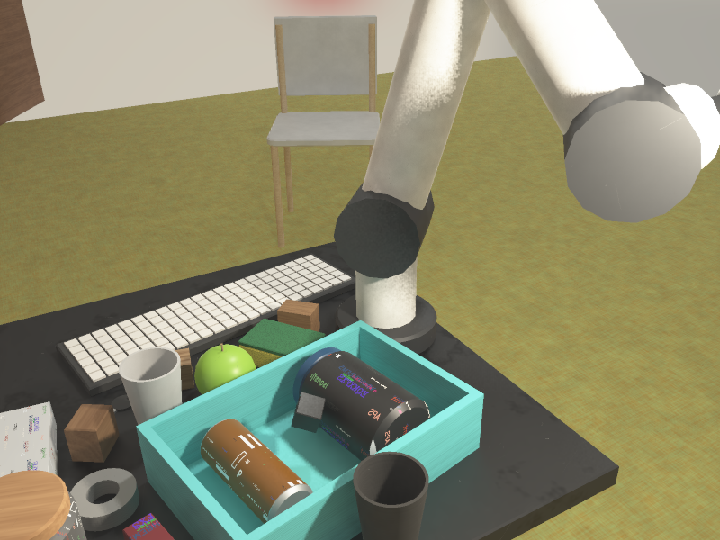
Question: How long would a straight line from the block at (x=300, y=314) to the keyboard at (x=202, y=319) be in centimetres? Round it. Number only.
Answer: 15

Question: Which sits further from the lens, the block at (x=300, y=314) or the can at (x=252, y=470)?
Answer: block

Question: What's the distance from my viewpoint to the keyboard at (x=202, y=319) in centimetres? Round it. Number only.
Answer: 96

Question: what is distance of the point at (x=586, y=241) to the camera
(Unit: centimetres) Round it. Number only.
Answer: 278

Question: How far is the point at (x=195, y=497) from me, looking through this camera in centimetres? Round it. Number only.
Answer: 59

